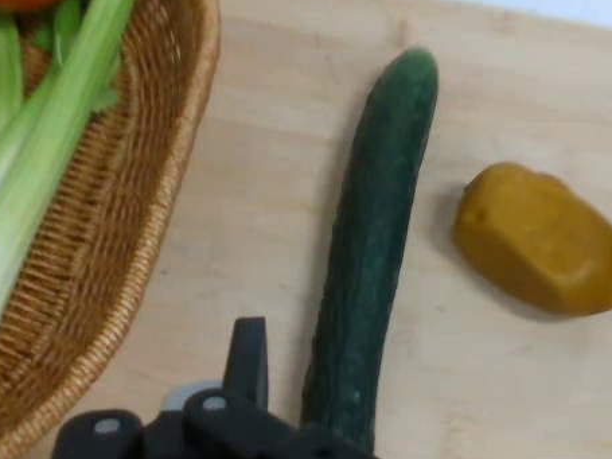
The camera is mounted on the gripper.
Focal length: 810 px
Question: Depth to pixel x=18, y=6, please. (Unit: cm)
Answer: about 43.4 cm

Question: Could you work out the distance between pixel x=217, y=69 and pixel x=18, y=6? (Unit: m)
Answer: about 0.111 m

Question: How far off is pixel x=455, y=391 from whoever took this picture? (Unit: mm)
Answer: about 403 mm

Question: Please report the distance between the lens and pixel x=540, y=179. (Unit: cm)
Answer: about 41.1 cm

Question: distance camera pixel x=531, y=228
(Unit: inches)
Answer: about 15.6 in

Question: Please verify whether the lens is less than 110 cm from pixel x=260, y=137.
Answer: yep

